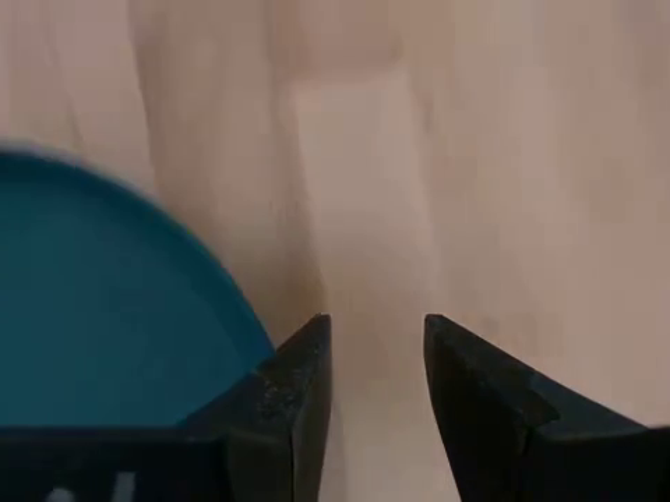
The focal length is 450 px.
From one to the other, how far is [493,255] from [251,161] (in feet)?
0.303

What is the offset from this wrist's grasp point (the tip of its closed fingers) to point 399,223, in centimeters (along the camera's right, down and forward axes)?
(1.1, -2.9, 5.2)

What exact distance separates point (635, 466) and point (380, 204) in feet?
0.414

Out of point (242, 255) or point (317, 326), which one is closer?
point (317, 326)

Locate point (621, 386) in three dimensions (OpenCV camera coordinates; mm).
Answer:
(100, 48, 155)

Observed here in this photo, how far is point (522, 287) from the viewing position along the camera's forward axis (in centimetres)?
15.8

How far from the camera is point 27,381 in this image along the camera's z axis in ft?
0.515

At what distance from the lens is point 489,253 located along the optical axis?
159mm

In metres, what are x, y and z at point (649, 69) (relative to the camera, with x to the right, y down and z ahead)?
(0.114, -0.066, 0.161)

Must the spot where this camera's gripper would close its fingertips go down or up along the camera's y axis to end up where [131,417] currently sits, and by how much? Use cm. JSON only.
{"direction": "down", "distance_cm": 3.7}

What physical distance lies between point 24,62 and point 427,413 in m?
0.195

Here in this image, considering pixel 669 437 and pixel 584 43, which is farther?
pixel 584 43

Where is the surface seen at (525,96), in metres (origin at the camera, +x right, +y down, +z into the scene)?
(0.069, -0.056, 0.162)

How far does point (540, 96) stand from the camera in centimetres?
16.2

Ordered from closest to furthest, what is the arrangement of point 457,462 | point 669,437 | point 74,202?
point 669,437
point 457,462
point 74,202

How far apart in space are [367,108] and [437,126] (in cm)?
2.6

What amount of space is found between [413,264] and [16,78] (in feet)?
0.531

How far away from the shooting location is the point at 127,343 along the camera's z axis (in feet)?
0.501

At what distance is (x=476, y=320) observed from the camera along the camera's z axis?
0.158 meters

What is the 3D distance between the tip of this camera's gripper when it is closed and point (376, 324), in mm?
50

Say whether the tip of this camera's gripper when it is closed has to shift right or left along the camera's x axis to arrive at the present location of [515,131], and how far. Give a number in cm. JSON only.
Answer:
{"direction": "right", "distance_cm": 5.3}

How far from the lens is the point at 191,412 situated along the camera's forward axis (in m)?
0.149

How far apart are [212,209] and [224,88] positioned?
0.147ft

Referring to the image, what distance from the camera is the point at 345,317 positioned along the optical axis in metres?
0.159

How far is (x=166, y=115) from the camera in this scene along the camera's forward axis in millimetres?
166

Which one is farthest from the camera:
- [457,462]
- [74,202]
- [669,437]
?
[74,202]
